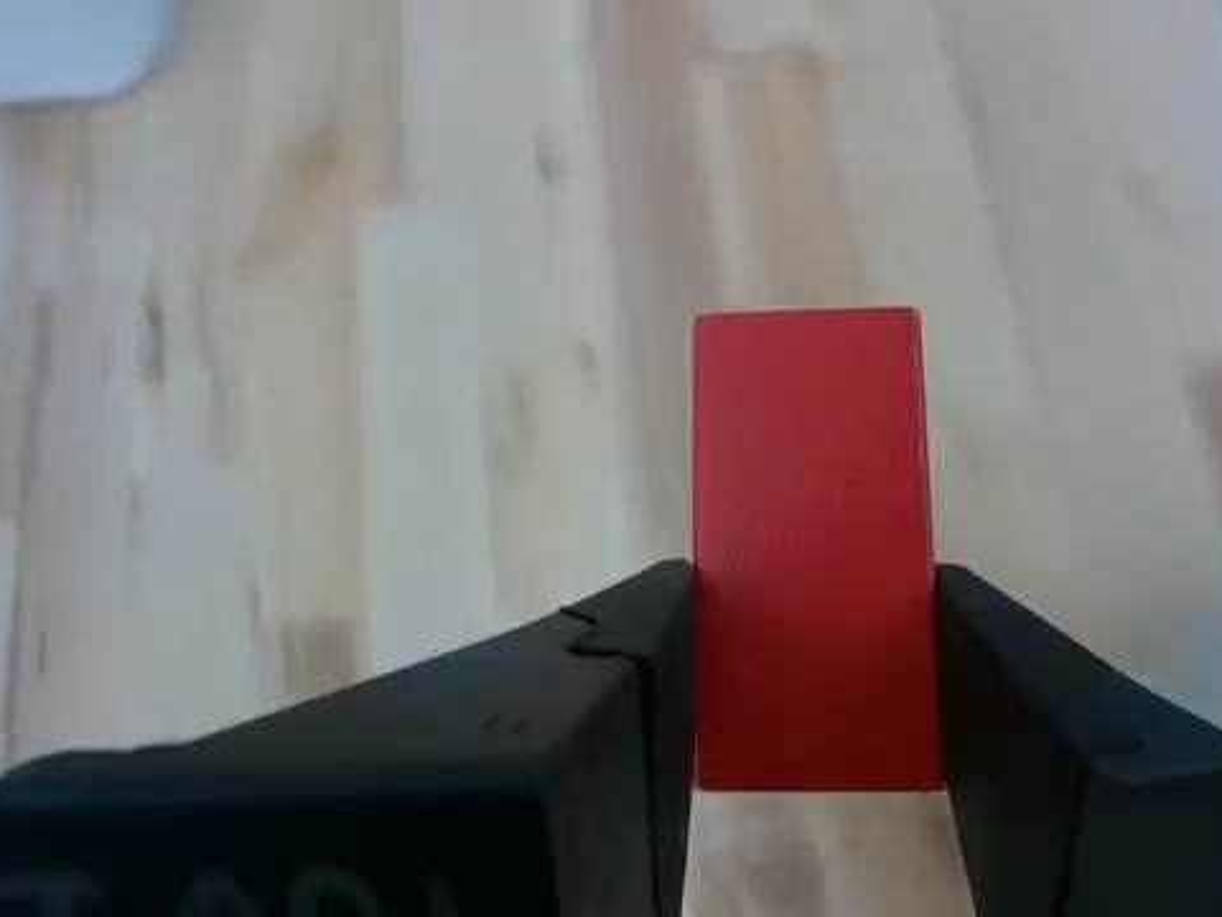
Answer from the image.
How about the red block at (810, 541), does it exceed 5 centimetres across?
Nope
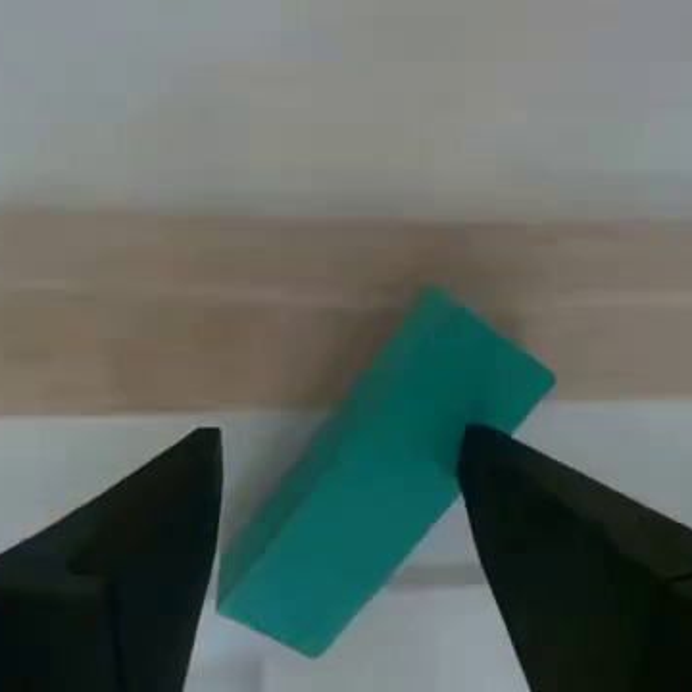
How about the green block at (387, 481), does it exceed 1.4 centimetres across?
Yep
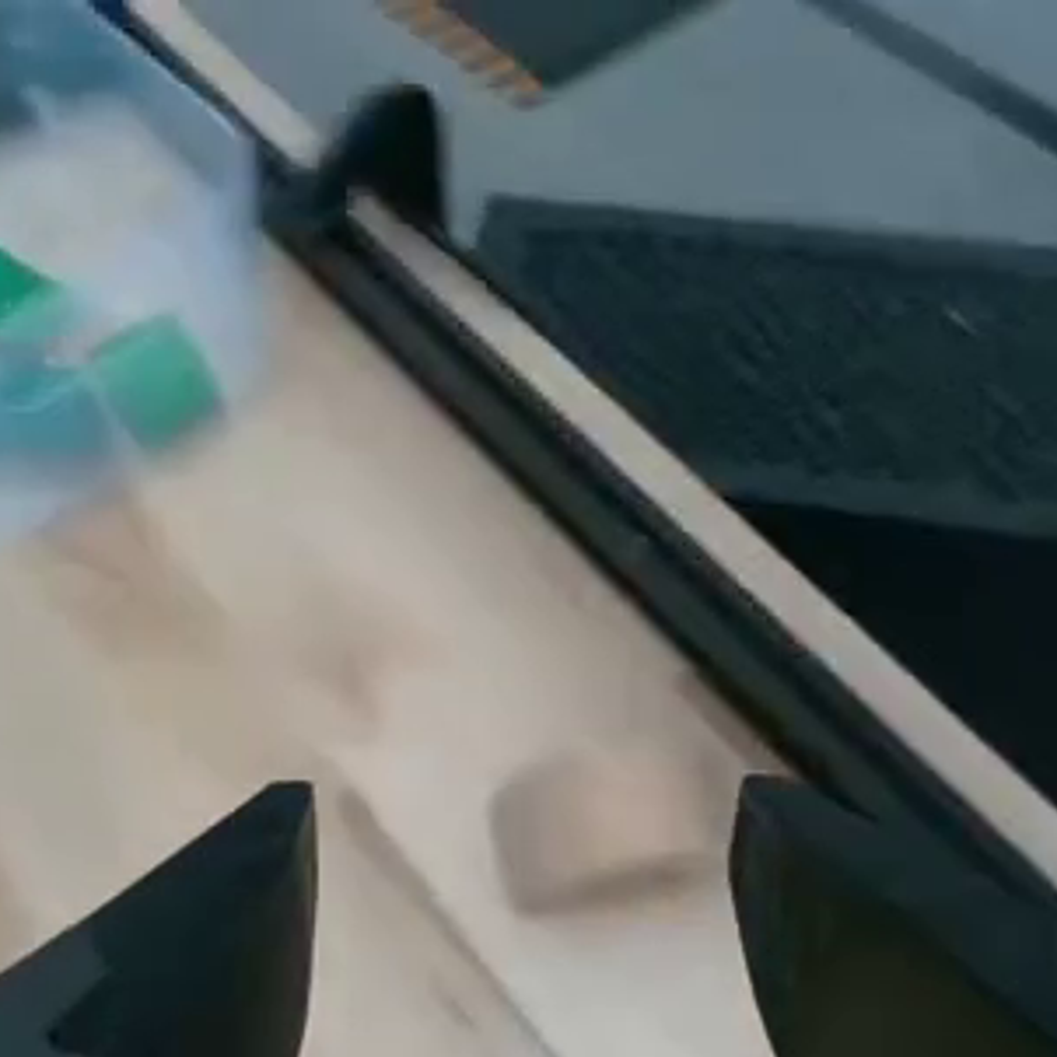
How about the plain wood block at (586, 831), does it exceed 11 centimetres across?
Nope
